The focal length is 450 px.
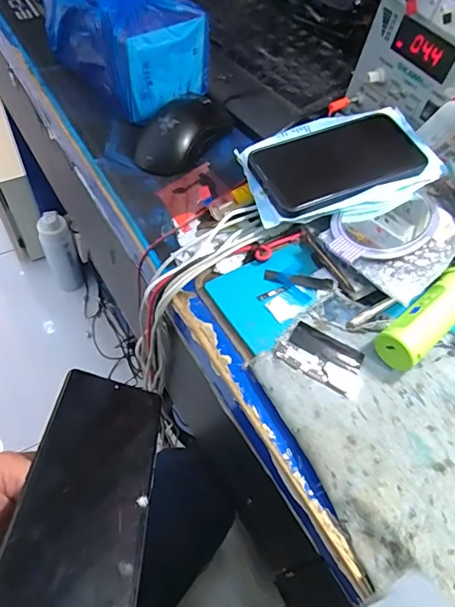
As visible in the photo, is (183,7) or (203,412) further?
(203,412)

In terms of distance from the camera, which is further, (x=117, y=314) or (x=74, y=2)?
(x=117, y=314)

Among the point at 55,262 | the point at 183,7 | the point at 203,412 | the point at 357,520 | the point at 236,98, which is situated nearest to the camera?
the point at 357,520

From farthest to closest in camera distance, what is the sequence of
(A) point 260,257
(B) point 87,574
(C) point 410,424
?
(A) point 260,257
(C) point 410,424
(B) point 87,574

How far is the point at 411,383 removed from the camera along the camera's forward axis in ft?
1.168

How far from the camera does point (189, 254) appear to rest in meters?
0.412

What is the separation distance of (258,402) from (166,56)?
374 millimetres

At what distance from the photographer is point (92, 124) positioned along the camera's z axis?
523 mm

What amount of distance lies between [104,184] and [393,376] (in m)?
0.331

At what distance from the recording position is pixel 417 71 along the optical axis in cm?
45.3

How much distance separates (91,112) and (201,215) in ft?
0.685

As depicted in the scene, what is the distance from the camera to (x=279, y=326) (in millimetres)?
374

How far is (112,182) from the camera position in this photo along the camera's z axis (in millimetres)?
461

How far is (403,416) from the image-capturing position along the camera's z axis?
34.1cm

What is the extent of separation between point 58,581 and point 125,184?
35.3 cm

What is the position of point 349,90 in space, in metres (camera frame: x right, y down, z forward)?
(0.143, -0.249, 0.527)

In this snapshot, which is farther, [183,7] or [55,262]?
[55,262]

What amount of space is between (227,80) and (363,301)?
1.060 feet

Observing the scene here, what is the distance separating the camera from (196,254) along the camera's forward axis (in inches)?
16.04

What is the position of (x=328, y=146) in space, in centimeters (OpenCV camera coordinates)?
(9.8, -15.3, 43.9)

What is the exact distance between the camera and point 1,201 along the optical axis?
117.4 cm

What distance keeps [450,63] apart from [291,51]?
0.748 ft

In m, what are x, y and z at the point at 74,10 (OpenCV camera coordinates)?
(-0.155, -0.298, 0.459)
